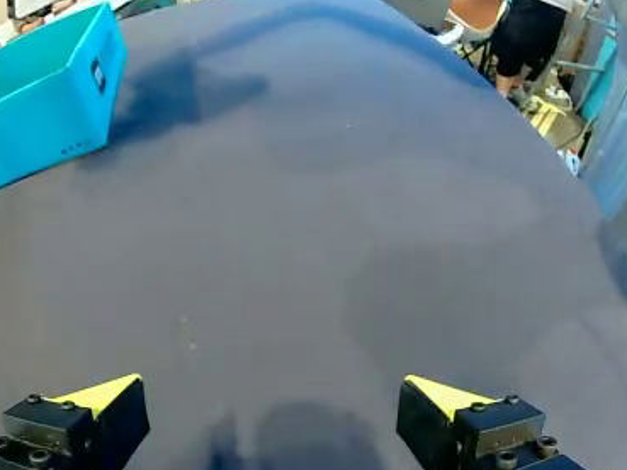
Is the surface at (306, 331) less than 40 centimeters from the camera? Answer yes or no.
yes
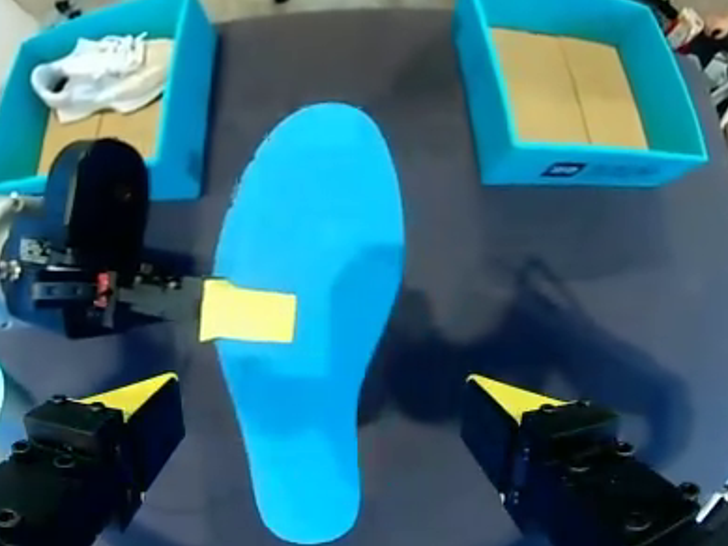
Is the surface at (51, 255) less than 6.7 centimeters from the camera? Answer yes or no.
no
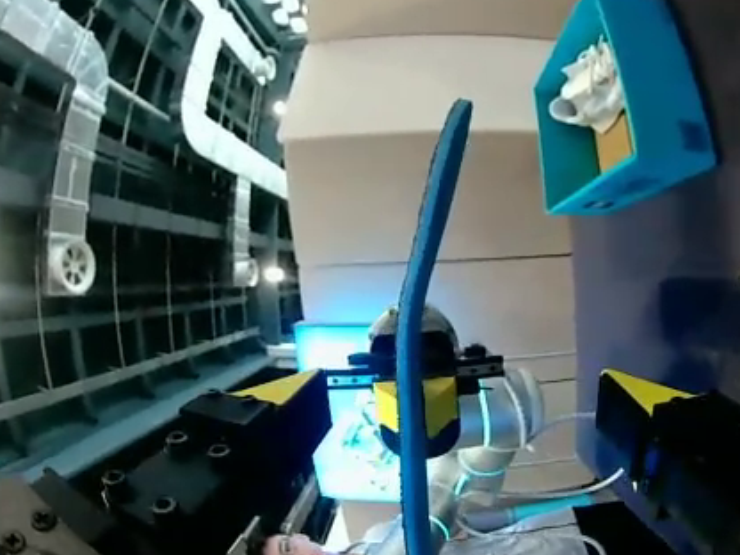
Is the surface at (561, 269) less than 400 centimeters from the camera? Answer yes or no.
yes
